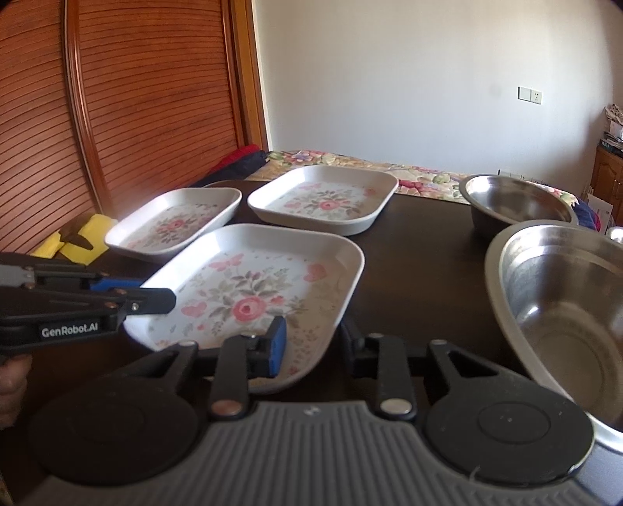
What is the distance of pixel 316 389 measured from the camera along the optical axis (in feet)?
0.397

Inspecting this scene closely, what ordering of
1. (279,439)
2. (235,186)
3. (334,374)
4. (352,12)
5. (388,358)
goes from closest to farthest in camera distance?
(279,439), (388,358), (334,374), (235,186), (352,12)

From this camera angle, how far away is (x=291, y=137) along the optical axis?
2136mm

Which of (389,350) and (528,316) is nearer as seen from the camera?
(389,350)

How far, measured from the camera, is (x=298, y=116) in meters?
2.015

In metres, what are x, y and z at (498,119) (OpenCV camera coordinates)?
(1.211, -0.898, 1.441)

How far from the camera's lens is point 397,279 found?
19.6cm

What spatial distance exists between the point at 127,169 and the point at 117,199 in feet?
0.326

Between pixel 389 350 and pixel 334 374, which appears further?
pixel 334 374

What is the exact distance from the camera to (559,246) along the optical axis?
0.151 m

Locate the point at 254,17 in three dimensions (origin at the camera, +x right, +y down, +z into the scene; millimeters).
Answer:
(-480, -1874, 1624)

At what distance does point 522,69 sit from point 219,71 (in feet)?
5.887

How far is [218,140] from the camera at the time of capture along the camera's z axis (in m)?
1.065

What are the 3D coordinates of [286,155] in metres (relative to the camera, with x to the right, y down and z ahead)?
(-0.134, -0.476, 1.290)

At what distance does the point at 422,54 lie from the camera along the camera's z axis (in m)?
1.422

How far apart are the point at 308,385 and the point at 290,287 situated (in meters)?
0.068

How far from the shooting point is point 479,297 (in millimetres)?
173

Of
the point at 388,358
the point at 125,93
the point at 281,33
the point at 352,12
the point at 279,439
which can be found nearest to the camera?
the point at 279,439

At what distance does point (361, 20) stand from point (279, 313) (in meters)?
2.086

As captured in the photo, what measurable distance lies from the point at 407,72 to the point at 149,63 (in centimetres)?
155.8

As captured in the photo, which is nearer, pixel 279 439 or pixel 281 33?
pixel 279 439

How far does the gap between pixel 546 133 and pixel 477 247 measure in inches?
77.36

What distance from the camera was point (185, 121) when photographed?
2.873 ft
